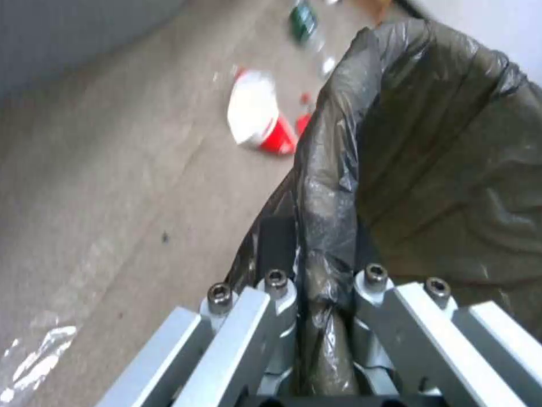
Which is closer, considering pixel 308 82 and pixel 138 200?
pixel 138 200

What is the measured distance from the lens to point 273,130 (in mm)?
490

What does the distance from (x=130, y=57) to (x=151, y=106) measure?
0.267 ft

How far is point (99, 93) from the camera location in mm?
403

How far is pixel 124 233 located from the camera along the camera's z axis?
1.114ft

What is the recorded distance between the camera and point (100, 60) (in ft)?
1.405

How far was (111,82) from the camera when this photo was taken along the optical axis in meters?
0.420

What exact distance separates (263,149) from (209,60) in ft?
0.576

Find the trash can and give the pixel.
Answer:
[431,148]

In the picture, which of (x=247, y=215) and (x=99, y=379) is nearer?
(x=99, y=379)

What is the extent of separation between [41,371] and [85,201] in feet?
0.468

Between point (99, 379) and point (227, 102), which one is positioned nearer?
point (99, 379)

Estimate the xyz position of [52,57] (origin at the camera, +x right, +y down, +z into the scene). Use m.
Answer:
(-0.285, -0.143, 0.360)

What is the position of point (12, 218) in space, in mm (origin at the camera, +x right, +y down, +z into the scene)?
(-276, 12, 293)

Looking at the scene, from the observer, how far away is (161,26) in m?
0.519

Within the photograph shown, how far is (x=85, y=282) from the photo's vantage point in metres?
0.299

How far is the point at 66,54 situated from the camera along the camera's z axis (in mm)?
376

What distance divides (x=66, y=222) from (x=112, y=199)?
52 millimetres
